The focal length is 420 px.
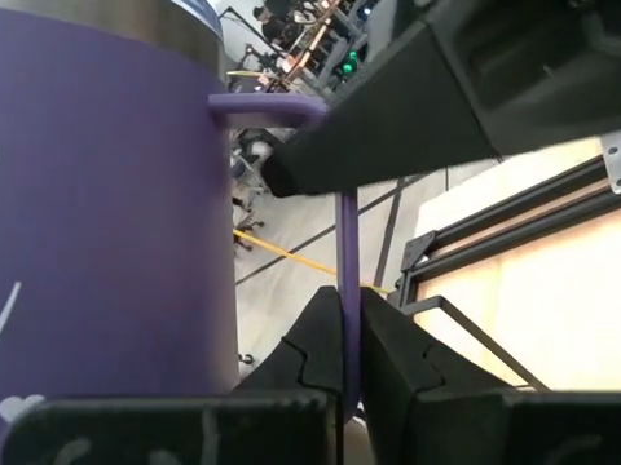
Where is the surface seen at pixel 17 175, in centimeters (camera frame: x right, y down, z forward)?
(-4.6, -0.9, 6.4)

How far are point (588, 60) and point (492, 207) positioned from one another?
1.743 feet

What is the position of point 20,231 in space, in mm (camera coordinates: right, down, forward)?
(-45, 0, 64)

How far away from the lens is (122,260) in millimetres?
73

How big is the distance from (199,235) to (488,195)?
1.971ft

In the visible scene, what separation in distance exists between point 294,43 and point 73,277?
13.246 ft

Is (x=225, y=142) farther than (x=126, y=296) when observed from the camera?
Yes

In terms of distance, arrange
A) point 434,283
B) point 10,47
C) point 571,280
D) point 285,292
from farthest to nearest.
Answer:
point 285,292
point 434,283
point 571,280
point 10,47

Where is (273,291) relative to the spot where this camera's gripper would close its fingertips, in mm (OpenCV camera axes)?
(-312, 459, 3298)

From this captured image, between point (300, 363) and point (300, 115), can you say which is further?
point (300, 115)

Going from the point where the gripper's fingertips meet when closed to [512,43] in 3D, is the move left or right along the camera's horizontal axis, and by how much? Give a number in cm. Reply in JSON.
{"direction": "right", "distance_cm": 2.9}

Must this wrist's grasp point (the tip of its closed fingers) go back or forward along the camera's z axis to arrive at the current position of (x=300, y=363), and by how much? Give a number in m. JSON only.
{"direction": "back", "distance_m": 0.043}

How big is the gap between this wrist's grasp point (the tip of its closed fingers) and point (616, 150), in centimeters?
48.9

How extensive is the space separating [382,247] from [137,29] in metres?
2.495

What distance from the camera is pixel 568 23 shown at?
80 millimetres

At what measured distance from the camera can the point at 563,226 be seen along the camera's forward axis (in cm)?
48.0

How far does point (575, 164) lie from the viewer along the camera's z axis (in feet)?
1.672

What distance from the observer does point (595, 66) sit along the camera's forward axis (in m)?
0.078

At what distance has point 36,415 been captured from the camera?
3.5 centimetres

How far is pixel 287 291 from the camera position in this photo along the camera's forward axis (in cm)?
316.6

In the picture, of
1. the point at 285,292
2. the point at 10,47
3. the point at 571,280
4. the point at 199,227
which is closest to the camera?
the point at 10,47

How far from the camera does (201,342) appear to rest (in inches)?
3.42

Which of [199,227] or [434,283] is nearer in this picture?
[199,227]

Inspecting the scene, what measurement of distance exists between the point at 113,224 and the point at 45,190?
0.037 ft

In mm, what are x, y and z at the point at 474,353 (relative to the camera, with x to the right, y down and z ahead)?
(187, 139, 478)

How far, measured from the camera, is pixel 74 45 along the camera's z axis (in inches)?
2.68
